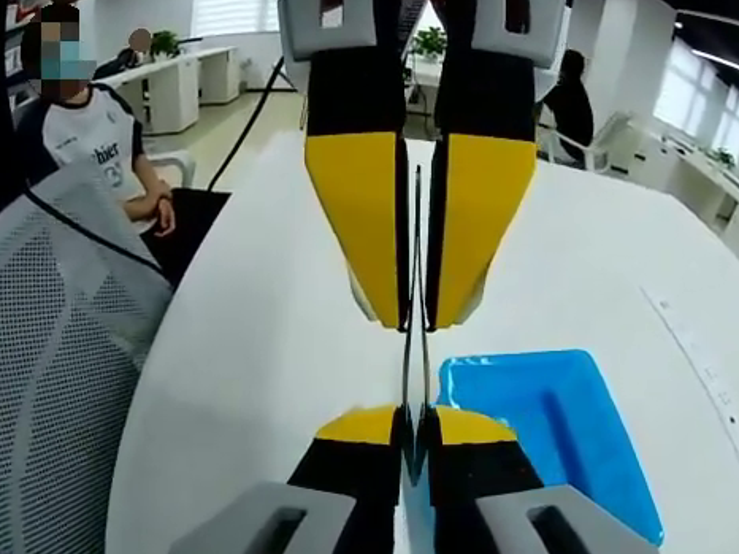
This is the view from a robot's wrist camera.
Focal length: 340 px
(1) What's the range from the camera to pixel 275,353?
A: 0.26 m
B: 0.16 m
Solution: A: 0.26 m
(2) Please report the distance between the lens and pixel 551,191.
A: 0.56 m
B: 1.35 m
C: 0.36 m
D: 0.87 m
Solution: A: 0.56 m
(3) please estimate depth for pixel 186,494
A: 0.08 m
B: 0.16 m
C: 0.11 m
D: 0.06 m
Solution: B: 0.16 m
